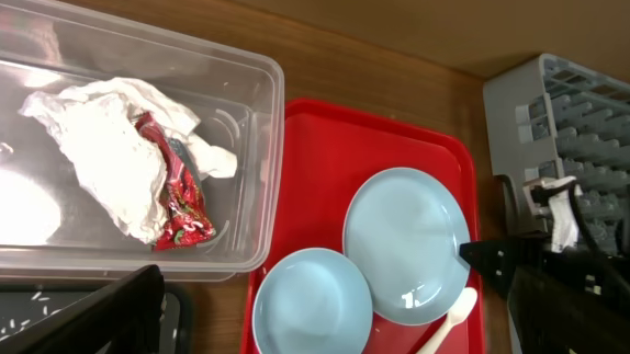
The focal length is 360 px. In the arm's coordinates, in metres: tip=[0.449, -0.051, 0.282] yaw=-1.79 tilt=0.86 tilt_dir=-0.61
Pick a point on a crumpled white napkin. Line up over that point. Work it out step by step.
Crumpled white napkin: pixel (99, 147)
Going straight down, the gripper lands at: (219, 276)
Error right in the image ≈ -0.111 m
Error up in the image ≈ 0.100 m
Image right, in the arm's axes = (cos(yaw), sin(yaw)) = (cos(-1.79), sin(-1.79)) = (-0.217, -0.976)
Image up, in the arm's axes = (-sin(yaw), cos(yaw)) = (0.976, -0.217)
Move = error right · image right + error up · image up = -0.111 · (-0.217, -0.976) + 0.100 · (0.976, -0.217) = (0.122, 0.087) m
Goal = tip + move = (0.449, -0.051) + (0.122, 0.087) = (0.571, 0.036) m
Distance to move = √(0.122² + 0.087²) = 0.150 m
Lined up before the move (within 0.02 m)? 0.150 ≥ 0.02, so no
